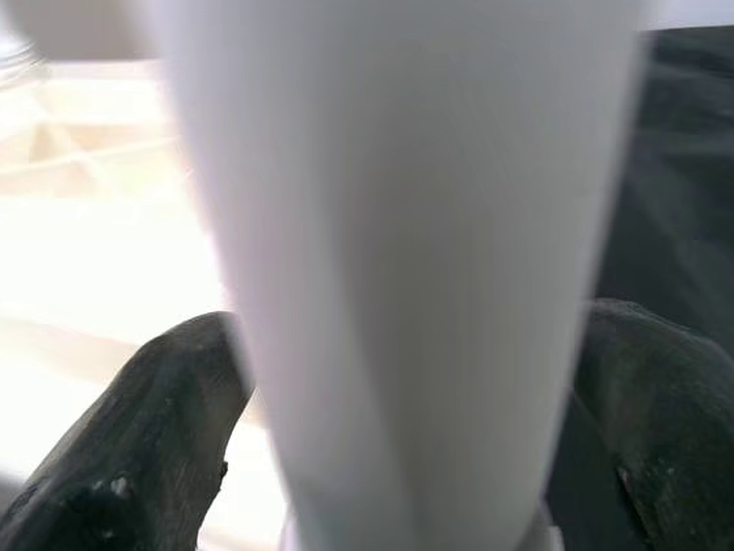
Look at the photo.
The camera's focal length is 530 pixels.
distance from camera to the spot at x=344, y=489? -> It's roughly 6.2 cm from the lens.
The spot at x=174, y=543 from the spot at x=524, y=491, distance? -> It comes to 4.7 cm.
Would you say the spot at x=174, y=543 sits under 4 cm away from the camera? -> no
